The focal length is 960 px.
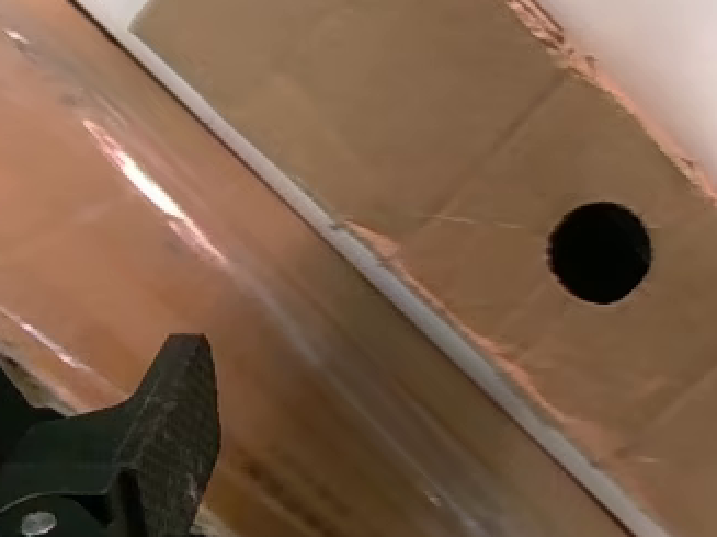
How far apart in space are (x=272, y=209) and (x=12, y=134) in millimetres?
127

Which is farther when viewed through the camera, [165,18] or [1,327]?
[1,327]

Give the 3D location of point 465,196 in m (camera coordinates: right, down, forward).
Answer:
(0.020, -0.013, 0.172)

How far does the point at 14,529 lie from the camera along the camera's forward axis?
110 millimetres

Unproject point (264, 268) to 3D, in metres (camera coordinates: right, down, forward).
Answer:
(-0.036, 0.000, 0.375)

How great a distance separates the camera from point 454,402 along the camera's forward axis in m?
0.41

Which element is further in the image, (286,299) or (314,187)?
(286,299)

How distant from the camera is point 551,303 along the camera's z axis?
173 mm

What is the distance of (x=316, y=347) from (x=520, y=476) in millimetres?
112

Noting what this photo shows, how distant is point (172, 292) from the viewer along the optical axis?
317 millimetres

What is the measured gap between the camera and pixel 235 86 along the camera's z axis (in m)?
0.17

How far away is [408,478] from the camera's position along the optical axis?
0.34 m

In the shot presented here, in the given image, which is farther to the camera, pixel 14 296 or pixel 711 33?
pixel 711 33

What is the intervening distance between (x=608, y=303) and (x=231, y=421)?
14.8cm

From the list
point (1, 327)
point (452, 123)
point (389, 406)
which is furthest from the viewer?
point (389, 406)

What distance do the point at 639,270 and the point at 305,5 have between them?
0.08m

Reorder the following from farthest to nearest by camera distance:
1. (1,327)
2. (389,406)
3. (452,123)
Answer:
(389,406)
(1,327)
(452,123)

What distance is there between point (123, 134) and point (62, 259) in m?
0.10

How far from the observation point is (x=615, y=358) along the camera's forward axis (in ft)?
0.57

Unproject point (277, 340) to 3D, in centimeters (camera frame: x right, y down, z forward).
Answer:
(-2.8, 2.6, 34.1)

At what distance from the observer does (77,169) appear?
1.090ft

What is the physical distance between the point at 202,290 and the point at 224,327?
0.02 m

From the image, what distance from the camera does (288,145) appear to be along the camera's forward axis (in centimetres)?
17.5
